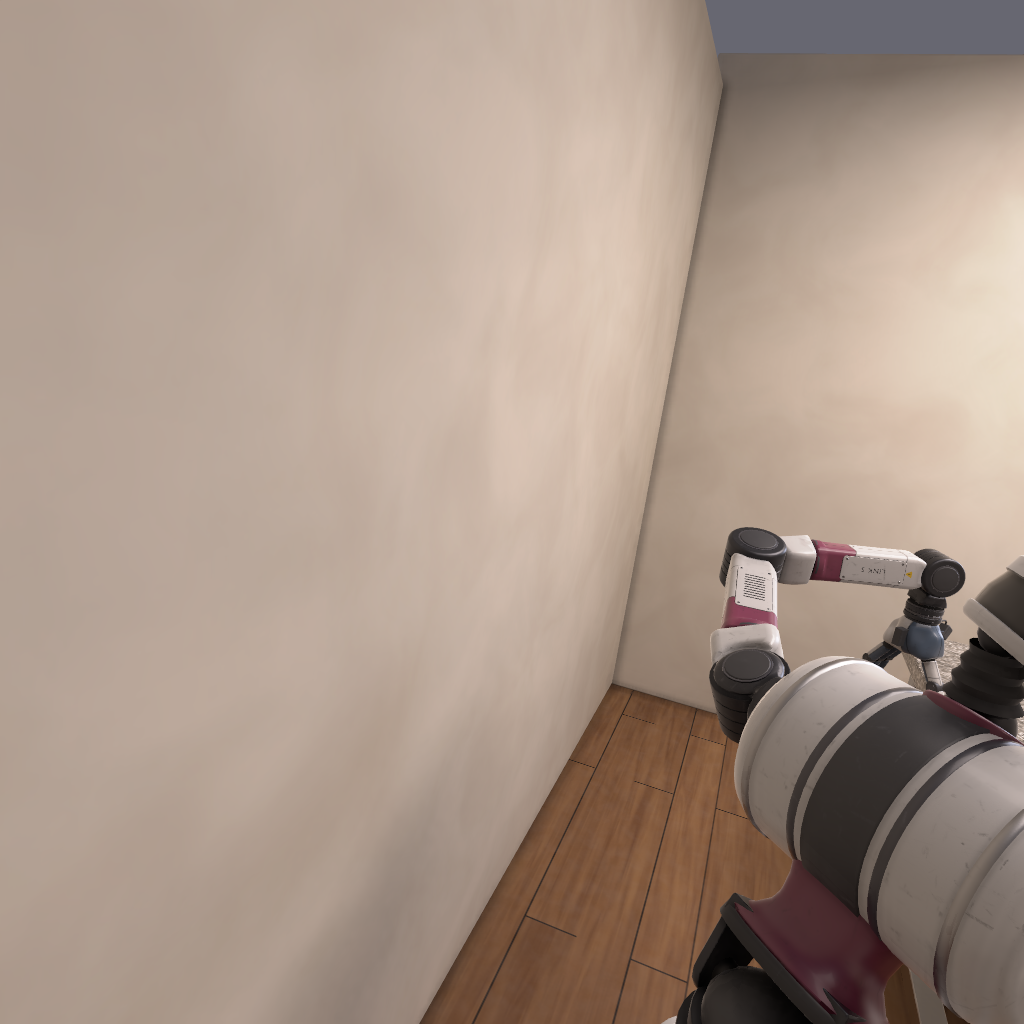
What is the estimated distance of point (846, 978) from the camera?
26.06 inches

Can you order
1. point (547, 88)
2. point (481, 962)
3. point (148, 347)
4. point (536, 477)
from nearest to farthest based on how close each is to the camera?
point (148, 347)
point (547, 88)
point (536, 477)
point (481, 962)

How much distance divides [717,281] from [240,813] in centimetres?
257.6

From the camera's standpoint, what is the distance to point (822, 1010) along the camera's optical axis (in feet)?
2.102

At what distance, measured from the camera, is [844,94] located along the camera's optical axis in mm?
2501

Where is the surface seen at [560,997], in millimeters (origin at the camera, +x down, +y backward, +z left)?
(1113, -1635, -111)

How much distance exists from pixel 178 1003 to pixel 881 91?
3070 mm

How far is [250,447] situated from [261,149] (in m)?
0.248

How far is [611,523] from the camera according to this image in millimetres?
2381

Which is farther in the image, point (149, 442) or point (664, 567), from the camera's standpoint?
point (664, 567)

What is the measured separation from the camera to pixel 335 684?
2.889ft

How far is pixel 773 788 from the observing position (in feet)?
2.444

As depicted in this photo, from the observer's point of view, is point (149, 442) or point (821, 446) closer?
point (149, 442)

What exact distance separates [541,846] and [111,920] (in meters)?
1.695

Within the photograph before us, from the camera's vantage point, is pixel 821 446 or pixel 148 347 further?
pixel 821 446

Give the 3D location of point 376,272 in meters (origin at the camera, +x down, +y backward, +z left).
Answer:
(-0.260, -0.776, 0.147)

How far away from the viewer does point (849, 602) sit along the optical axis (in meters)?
2.790

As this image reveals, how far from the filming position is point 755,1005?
0.700 meters

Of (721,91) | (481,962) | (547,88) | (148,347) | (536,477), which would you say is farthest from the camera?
(721,91)

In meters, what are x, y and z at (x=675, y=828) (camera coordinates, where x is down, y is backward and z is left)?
(1.012, -2.282, -0.523)

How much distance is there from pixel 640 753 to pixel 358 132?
2446 millimetres

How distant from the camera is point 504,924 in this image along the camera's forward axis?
181.6cm

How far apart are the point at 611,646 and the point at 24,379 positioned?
2697 millimetres
